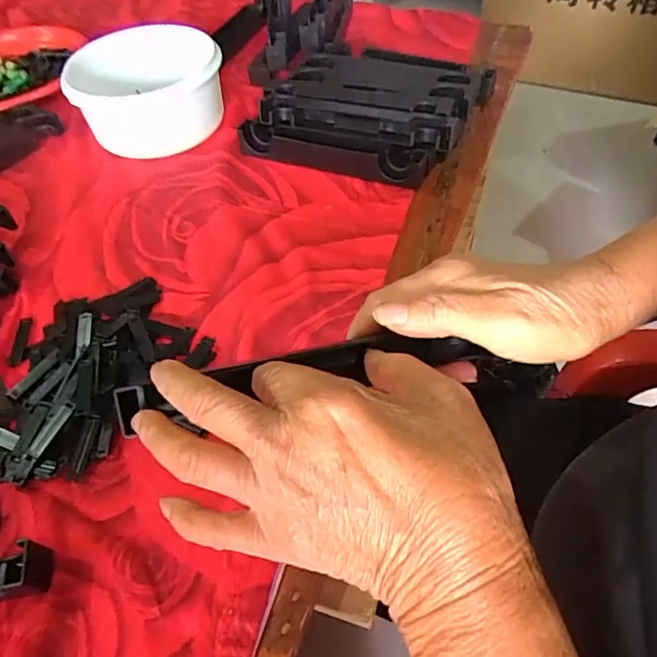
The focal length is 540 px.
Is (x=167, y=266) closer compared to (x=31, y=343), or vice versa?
(x=31, y=343)

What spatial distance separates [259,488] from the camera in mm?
215

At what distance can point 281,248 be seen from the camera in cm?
47.9

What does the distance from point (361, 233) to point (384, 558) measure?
13.11 inches

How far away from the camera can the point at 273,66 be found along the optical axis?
2.090ft

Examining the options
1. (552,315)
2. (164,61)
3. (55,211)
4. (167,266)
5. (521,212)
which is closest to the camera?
(552,315)

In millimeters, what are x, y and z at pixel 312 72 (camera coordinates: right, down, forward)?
(-17, -276, 583)

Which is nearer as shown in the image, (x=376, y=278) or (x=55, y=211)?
(x=376, y=278)

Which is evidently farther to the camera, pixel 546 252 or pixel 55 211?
pixel 546 252

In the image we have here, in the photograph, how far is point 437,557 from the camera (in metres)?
0.186

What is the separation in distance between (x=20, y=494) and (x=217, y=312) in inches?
7.26

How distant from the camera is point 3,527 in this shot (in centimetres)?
34.0

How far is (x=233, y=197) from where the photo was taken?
526mm

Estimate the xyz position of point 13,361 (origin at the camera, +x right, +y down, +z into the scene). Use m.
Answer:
(-0.246, 0.025, 0.423)

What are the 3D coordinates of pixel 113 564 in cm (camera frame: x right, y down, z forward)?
(-12.8, 14.1, 32.2)

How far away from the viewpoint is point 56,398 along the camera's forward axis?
384mm

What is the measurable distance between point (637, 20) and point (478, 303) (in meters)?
1.432

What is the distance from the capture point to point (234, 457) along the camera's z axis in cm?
22.2

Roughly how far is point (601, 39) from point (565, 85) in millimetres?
133

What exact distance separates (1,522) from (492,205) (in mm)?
1171

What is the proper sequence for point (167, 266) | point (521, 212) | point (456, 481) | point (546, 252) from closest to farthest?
point (456, 481) < point (167, 266) < point (546, 252) < point (521, 212)

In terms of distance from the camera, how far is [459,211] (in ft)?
1.648

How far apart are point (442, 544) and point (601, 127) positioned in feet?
4.885
